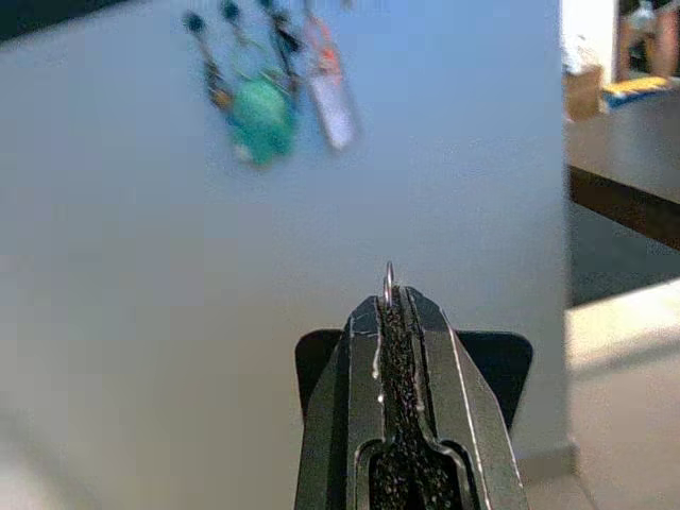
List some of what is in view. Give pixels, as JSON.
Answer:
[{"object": "metal ring", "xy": [390, 283]}]

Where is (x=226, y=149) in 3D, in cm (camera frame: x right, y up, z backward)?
(-13.2, 11.9, -48.5)

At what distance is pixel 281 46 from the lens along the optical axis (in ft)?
1.432

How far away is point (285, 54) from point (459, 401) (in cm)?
44.2

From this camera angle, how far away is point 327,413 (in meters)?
0.074

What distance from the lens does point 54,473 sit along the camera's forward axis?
75.3cm

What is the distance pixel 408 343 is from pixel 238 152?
0.444 metres

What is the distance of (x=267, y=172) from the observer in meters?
0.505

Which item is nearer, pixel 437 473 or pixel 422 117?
pixel 437 473

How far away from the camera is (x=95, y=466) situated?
761mm

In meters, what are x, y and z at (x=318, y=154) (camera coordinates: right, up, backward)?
(-0.029, 0.116, -0.500)

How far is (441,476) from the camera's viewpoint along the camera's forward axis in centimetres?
6.2

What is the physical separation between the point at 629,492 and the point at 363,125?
2.749 feet

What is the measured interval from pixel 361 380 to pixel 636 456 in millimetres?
1011

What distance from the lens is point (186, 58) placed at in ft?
1.452

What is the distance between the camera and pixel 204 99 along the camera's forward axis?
46.0 centimetres

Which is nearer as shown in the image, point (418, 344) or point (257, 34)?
point (418, 344)
